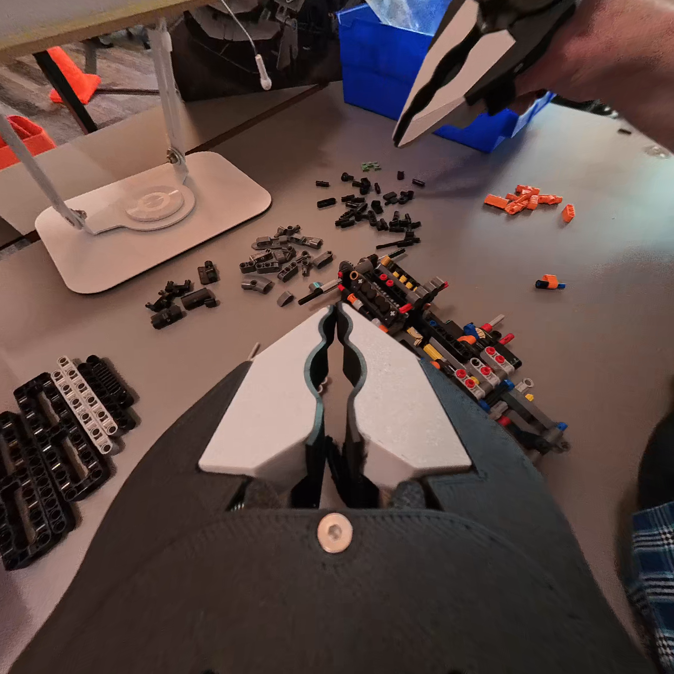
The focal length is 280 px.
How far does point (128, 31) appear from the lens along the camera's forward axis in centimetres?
303.6

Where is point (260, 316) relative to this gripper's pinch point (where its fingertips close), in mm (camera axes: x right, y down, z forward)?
(-69, -3, 103)

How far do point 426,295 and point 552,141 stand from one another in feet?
1.399

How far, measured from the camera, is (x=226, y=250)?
29.7 centimetres

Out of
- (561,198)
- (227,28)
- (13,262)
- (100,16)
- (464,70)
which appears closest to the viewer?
(100,16)

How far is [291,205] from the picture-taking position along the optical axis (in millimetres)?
338

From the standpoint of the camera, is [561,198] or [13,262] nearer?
[13,262]

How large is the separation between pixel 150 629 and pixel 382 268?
0.787 ft

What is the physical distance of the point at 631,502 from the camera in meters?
0.182

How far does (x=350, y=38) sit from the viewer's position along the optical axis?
404 mm

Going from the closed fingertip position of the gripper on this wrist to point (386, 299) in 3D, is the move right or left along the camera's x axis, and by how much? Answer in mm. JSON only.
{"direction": "right", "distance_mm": 39}

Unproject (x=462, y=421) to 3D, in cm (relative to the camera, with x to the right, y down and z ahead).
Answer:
(3.3, 2.2, 7.4)

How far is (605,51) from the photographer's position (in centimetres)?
21.9

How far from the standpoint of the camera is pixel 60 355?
9.17 inches

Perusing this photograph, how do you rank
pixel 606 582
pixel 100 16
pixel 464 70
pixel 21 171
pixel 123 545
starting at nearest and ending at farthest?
pixel 123 545
pixel 606 582
pixel 100 16
pixel 464 70
pixel 21 171

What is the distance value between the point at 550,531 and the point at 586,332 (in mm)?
267

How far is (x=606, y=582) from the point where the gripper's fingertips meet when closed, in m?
0.219

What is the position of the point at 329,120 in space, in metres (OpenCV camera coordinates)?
(-0.011, -0.343, 0.449)

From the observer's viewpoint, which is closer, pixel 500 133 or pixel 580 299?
pixel 580 299

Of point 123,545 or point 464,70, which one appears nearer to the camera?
point 123,545

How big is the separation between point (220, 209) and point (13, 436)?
0.269 meters

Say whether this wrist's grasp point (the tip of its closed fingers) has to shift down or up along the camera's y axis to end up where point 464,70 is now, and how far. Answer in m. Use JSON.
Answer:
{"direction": "up", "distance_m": 0.197}

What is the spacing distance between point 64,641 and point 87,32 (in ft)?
1.034

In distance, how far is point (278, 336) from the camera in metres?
0.244

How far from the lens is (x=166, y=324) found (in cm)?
24.7

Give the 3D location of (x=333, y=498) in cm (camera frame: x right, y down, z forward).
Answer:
(-0.2, 10.4, 18.2)

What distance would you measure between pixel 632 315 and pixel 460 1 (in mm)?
303
